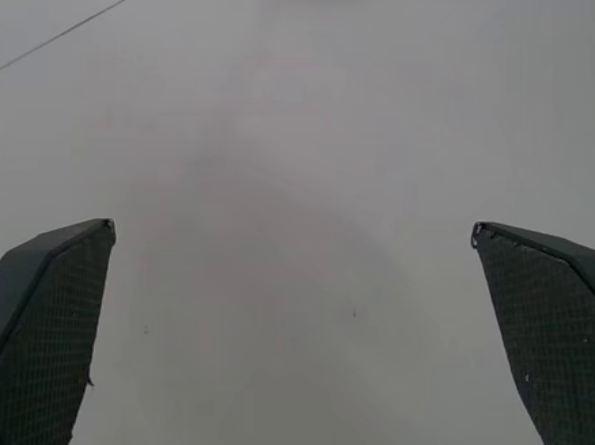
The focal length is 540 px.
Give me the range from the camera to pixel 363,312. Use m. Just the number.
0.176
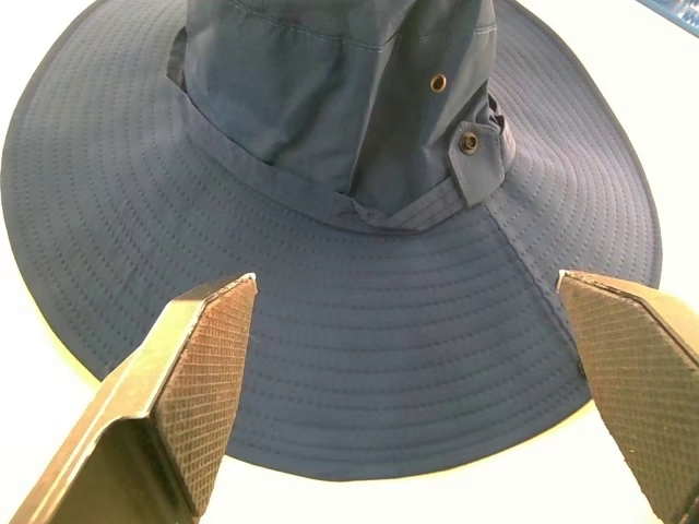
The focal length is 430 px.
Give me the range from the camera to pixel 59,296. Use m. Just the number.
0.160
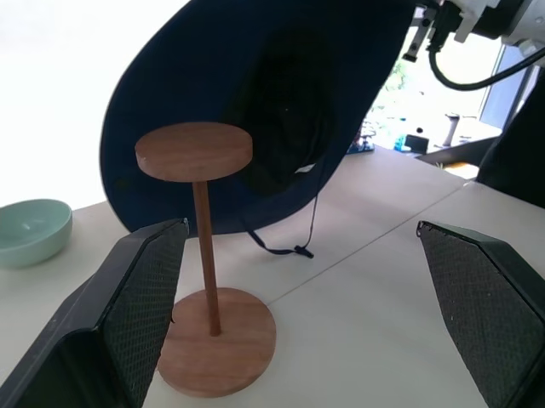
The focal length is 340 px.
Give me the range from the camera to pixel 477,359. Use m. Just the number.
0.073
